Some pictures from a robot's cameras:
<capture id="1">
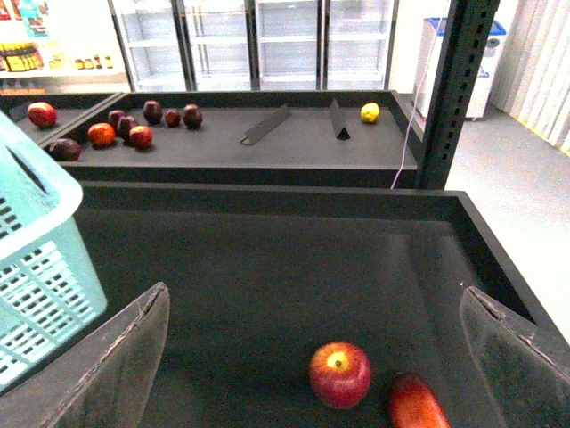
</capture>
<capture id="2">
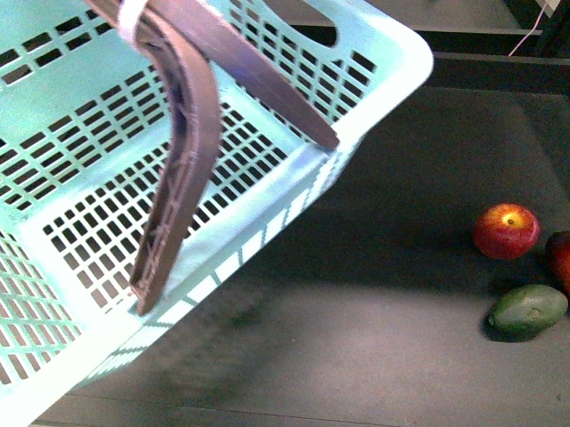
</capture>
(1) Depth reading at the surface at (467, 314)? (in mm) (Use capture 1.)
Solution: About 98 mm from the camera.
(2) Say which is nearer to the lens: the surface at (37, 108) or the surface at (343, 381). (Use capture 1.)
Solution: Looks like the surface at (343, 381).
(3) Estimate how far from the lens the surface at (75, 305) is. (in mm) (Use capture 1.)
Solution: Estimated at 391 mm.
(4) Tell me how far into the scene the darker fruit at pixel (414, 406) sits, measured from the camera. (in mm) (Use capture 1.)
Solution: Somewhere near 429 mm.
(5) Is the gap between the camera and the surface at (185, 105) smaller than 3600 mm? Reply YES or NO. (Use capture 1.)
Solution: YES
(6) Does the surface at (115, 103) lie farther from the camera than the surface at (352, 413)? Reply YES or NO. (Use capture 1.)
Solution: YES
